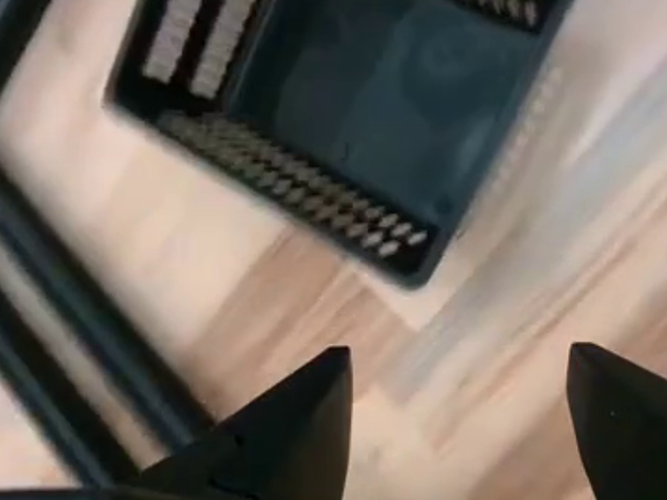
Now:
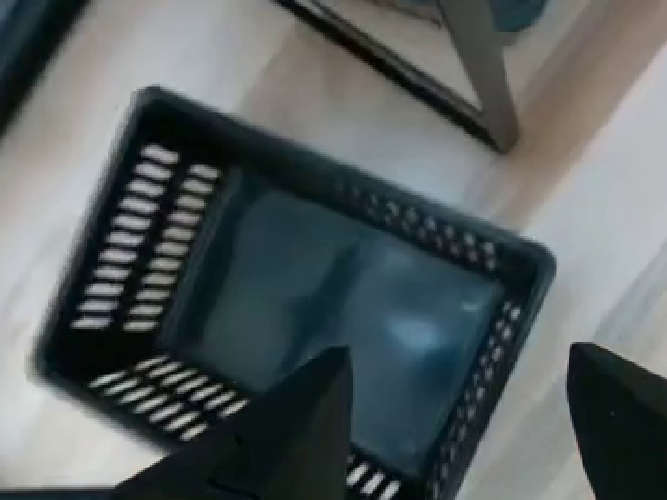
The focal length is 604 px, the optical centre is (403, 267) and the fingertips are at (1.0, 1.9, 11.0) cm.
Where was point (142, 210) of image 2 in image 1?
out of view
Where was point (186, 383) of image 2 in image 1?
[245, 142]
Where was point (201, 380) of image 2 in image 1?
[259, 142]
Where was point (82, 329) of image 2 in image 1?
[149, 78]
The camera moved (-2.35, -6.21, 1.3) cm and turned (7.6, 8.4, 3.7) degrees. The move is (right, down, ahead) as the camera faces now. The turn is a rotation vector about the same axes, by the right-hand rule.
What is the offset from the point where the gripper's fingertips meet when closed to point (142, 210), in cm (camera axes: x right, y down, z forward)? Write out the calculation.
Match in image 1: out of view, so can't triangulate
Depth by eye ≈ 22.7 cm
Right of the camera = (x − centre x) × depth ÷ focal length = (142 − 403) × 22.7 ÷ 604 = -9.8 cm
Down from the camera = (y − centre y) × depth ÷ focal length = (210 − 267) × 22.7 ÷ 604 = -2.1 cm
Offset = (right, down, depth) − fingertips = (-9.8, -2.1, 22.7) − (1.0, 1.9, 11.0) = (-10.8, -4.0, 11.7) cm
Would the fingertips close on that exact spot? no
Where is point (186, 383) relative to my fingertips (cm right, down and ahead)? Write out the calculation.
Match in image 1: (245, 142)
Lens distortion: small
Corrected for the turn = (245, 142) rotated by (-7.6, -8.4, -3.7) degrees = (144, 233)
Shift in y = 233 − 383 = -150 px
Pixels from centre = 233 − 267 = -34 px
Depth = (focal length × move down − pixels from centre × move ahead) ÷ shift = (604 × (-6.21) − (-34) × 1.3) ÷ (-150) = (-3750.84 − (-44.2)) ÷ (-150) = -3706.64 ÷ (-150) = 24.7 cm
Right of the camera = (x − centre x) × depth ÷ focal length = (186 − 403) × 24.7 ÷ 604 = -8.9 cm
Down from the camera = (y − centre y) × depth ÷ focal length = (383 − 267) × 24.7 ÷ 604 = 4.7 cm
Offset = (right, down, depth) − fingertips = (-8.9, 4.7, 24.7) − (1.0, 1.9, 11.0) = (-9.9, 2.8, 13.7) cm
Would the fingertips close on that exact spot? no
